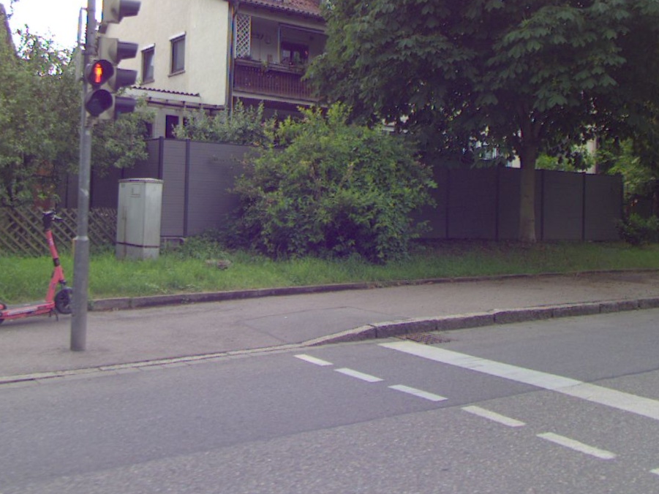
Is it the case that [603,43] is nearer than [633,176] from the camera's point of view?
Yes

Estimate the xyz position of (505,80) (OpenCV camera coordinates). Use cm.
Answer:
(332, -311, 1453)

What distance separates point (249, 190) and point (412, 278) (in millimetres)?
3302

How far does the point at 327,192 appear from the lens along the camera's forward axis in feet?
41.6

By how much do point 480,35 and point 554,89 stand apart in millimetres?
3553

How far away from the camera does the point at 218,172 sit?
14.4 m

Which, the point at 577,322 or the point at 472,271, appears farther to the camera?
the point at 472,271

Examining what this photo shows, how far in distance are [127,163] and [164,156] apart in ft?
2.43

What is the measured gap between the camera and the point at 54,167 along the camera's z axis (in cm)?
1640

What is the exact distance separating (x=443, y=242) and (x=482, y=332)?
7725 mm

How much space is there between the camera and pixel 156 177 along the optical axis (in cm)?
1182

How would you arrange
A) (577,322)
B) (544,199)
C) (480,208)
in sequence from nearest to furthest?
(577,322), (480,208), (544,199)

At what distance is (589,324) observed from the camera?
31.8 ft

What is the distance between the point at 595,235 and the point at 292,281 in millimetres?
13508

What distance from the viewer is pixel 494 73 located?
1423 centimetres

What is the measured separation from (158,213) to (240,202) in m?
1.59

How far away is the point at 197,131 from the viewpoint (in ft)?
52.9

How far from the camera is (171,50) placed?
81.3 feet

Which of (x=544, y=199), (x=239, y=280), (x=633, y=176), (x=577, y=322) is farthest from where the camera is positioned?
(x=633, y=176)

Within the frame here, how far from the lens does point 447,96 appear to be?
15.9 metres

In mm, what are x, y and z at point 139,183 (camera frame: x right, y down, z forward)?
(-3170, -1009, 11683)

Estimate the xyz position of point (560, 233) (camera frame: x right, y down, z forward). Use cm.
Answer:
(626, -41, 2154)

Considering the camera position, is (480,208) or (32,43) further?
(480,208)
